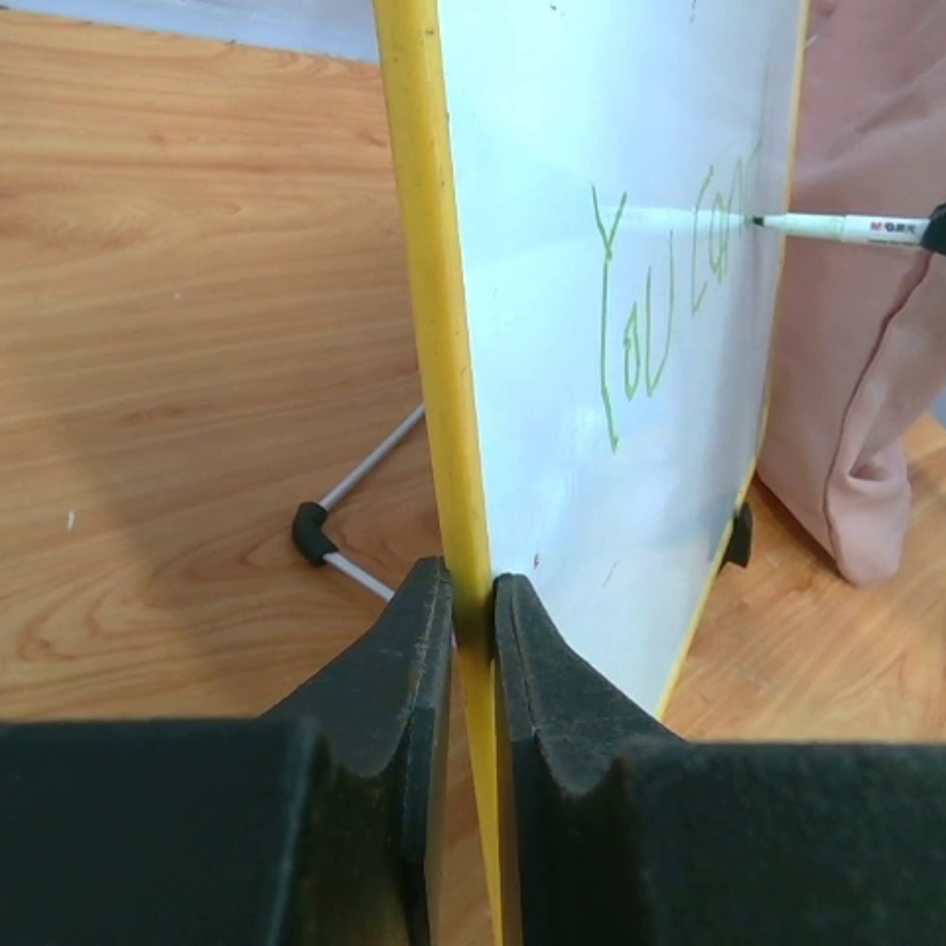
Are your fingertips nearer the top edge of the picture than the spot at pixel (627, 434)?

No.

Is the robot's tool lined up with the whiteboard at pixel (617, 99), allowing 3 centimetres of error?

No.

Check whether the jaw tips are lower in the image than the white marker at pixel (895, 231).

Yes.

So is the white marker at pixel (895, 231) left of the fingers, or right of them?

Right.

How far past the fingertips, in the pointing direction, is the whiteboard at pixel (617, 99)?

0.076 metres.

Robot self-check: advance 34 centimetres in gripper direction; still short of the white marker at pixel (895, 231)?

No.

